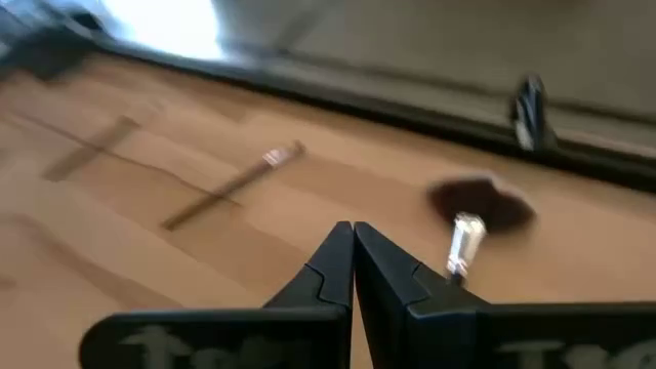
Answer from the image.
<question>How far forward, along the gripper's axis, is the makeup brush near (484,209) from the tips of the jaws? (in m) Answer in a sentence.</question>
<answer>The axial distance from the jaws to the makeup brush near (484,209) is 0.120 meters.</answer>
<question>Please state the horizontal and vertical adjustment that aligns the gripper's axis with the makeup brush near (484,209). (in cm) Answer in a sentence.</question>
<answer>In the tool frame, pointing the fingers straight at the makeup brush near (484,209) calls for a shift of 10.3 centimeters to the right and 4.7 centimeters down.</answer>
